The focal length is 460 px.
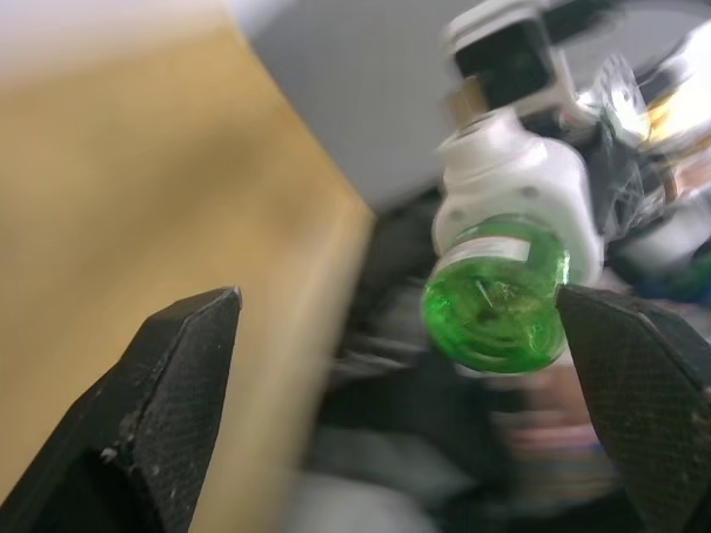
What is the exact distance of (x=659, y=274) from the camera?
345 millimetres

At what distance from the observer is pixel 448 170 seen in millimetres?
159

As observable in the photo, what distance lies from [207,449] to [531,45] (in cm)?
19.8

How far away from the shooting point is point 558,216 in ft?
0.471

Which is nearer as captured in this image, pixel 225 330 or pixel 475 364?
pixel 225 330

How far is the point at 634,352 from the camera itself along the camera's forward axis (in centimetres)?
7.4

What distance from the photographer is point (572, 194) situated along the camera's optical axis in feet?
0.464

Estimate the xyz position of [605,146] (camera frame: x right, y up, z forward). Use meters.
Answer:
(0.108, 0.052, 0.197)

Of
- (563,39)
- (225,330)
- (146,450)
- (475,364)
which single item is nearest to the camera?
(146,450)

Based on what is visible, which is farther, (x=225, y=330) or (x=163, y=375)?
(x=225, y=330)

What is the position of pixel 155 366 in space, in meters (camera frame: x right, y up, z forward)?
(-0.028, -0.014, 0.065)

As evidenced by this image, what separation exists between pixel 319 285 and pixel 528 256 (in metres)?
0.311

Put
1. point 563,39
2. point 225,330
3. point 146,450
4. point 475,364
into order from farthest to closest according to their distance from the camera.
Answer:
point 563,39 → point 475,364 → point 225,330 → point 146,450

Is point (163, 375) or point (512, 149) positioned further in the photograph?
point (512, 149)

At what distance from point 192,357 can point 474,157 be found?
112 millimetres

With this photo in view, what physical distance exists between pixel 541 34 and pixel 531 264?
0.402 ft

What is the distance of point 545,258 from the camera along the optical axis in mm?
132

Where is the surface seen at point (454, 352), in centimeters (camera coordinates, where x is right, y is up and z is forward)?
(3.0, -2.6, 14.1)

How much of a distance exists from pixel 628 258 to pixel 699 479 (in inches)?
13.39

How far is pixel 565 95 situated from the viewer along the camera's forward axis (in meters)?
0.203

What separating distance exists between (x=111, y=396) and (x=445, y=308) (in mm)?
99

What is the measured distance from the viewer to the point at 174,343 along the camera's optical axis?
69 millimetres

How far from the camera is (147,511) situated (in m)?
0.061
